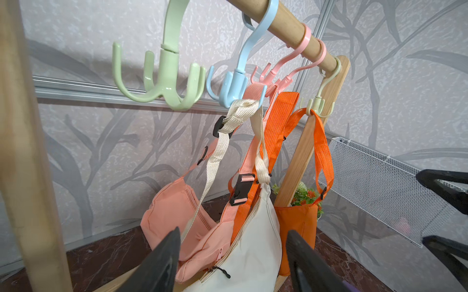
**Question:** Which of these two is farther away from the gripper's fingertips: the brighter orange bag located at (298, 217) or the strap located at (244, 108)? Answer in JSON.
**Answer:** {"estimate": "brighter orange bag"}

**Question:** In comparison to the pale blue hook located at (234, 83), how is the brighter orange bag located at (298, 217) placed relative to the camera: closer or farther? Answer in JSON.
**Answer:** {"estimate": "farther"}

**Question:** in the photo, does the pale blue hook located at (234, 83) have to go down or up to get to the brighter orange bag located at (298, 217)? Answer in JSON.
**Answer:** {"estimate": "down"}

